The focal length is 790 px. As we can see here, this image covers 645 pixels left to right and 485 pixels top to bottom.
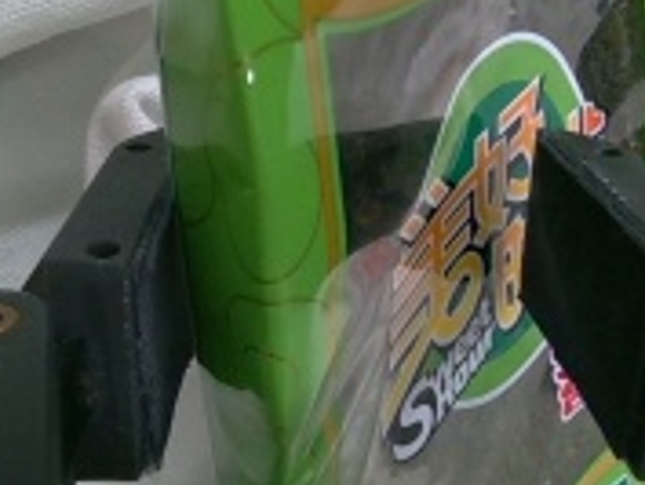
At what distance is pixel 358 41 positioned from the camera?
7.0 centimetres

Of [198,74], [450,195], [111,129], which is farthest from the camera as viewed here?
[111,129]

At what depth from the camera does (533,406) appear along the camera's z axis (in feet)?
0.35

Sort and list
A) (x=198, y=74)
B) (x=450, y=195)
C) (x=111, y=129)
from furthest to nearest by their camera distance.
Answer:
1. (x=111, y=129)
2. (x=450, y=195)
3. (x=198, y=74)

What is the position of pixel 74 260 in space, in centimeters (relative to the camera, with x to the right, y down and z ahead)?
(-2.3, 0.2, 7.3)

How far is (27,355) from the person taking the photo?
0.218ft

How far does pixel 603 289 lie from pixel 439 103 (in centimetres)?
2.7

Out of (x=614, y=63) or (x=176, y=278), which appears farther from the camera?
(x=614, y=63)

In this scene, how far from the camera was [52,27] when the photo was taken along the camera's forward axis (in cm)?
11.1

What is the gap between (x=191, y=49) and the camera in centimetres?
6.6

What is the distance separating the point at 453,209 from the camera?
8.8 cm

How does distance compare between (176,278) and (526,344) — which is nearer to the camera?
(176,278)

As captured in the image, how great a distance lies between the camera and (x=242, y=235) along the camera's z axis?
72 millimetres

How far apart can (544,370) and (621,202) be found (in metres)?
0.03

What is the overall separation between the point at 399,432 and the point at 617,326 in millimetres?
26

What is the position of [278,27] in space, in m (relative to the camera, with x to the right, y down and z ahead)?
(-0.004, -0.018, 0.064)

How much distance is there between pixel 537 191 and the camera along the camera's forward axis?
9.7 cm

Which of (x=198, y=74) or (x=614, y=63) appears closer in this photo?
(x=198, y=74)

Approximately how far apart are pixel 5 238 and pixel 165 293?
6.2 centimetres

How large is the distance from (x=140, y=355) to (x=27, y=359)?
0.01m

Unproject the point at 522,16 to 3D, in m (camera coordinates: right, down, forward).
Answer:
(0.023, -0.026, 0.088)

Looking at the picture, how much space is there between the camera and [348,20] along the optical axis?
0.226ft
